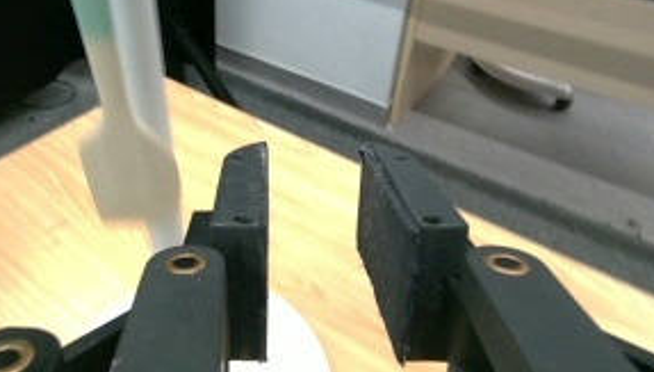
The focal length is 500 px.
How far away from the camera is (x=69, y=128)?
61.0 cm

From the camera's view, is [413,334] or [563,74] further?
[563,74]

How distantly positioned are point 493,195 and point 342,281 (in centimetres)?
114.0

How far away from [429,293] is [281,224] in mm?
451

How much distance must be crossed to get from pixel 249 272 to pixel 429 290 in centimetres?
2.8

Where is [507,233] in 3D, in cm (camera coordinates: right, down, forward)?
(18.6, 4.9, 54.4)

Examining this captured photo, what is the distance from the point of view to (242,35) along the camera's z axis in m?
1.81

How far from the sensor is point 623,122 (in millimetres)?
1872

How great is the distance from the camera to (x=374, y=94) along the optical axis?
1.67 metres

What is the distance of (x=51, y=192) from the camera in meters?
0.52

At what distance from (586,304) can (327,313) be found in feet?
0.79

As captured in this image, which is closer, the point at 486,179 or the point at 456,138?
the point at 486,179

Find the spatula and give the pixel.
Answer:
[121,94]

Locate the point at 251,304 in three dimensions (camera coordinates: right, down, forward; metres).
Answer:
(-0.012, 0.019, 0.078)

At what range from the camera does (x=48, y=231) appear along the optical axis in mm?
484

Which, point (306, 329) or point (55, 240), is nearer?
point (306, 329)

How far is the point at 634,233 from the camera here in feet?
4.76

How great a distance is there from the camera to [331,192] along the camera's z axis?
568 mm
